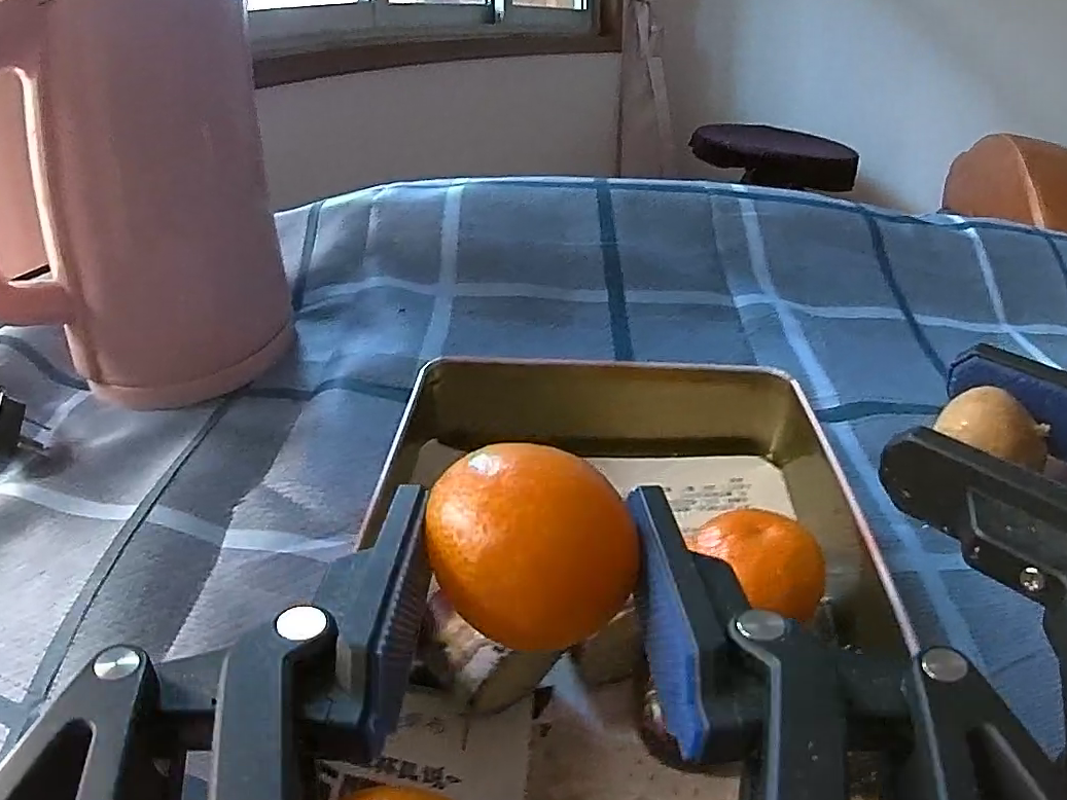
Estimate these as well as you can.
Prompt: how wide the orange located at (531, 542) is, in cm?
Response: Approximately 3.3 cm

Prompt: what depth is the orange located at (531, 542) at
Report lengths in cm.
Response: Approximately 9.4 cm

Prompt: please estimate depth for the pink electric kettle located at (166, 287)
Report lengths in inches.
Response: Approximately 10.8 in

